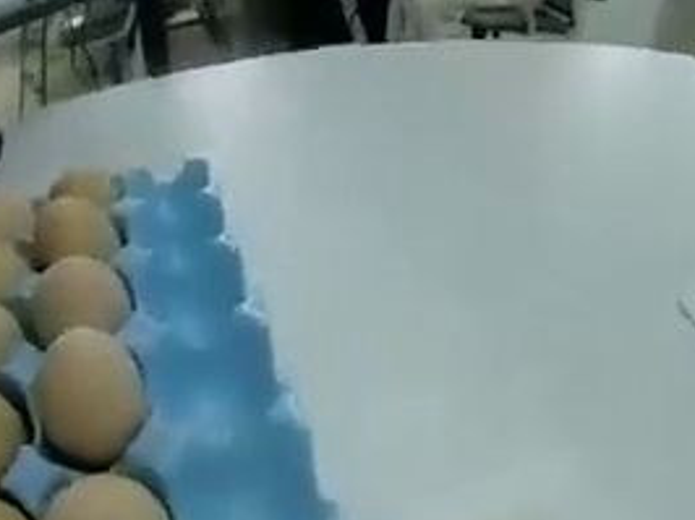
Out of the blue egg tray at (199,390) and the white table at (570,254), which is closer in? the blue egg tray
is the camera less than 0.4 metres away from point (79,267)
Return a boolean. true
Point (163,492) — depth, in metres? 0.15 metres
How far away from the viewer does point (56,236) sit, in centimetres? 23 centimetres
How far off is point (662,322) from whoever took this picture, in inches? 10 inches
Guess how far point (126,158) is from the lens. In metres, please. 0.39 metres
